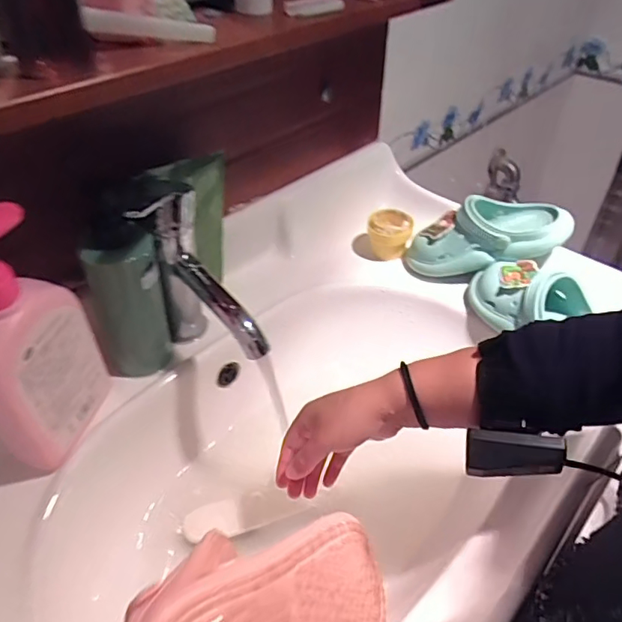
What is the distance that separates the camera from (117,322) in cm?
48.5

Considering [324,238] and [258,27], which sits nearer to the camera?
[258,27]

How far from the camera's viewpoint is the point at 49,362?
406 mm

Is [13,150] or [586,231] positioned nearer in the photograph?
[13,150]

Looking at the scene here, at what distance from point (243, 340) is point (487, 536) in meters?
0.263

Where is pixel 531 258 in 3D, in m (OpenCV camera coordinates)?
(0.273, -0.064, 0.640)

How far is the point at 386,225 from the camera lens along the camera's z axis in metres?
0.702

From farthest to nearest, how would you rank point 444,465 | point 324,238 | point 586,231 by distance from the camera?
point 586,231
point 324,238
point 444,465

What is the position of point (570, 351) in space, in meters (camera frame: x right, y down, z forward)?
(0.185, 0.029, 0.368)

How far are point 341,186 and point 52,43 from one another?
1.451ft

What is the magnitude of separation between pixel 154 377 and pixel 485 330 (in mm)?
383

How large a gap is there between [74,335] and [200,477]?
0.230 meters

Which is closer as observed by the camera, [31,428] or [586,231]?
[31,428]

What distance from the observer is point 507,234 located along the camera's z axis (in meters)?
0.626

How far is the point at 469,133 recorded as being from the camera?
1113 millimetres

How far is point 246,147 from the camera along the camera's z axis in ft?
2.337

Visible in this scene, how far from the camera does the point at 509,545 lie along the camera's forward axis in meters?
0.414

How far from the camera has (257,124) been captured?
2.140 feet

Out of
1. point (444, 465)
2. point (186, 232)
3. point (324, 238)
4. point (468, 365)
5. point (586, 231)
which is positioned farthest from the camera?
point (586, 231)

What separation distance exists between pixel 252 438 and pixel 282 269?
0.211m

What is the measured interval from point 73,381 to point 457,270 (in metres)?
0.471

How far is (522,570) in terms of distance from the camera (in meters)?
0.364

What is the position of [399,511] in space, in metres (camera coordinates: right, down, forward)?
(0.095, 0.216, 0.558)
